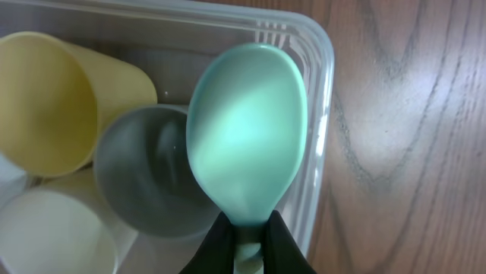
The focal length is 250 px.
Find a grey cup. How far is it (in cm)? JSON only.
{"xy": [150, 190], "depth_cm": 15.5}
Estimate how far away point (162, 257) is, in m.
0.243
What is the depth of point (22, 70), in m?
0.135
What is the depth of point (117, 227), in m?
0.145
